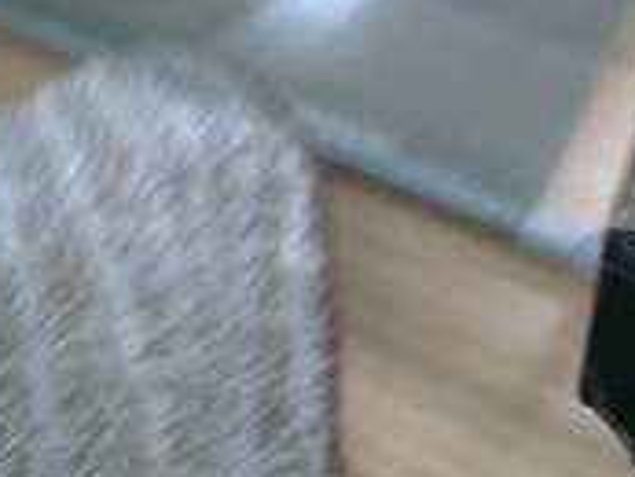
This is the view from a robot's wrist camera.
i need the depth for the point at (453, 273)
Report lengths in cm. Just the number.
21.8
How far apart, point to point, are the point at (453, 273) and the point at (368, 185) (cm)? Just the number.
3.8
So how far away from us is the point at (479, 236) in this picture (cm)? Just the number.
22.9
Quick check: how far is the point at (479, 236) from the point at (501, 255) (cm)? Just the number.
0.8
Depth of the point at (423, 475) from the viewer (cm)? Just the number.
17.5
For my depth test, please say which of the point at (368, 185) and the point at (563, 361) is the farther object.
point at (368, 185)
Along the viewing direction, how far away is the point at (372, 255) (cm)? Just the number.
21.8
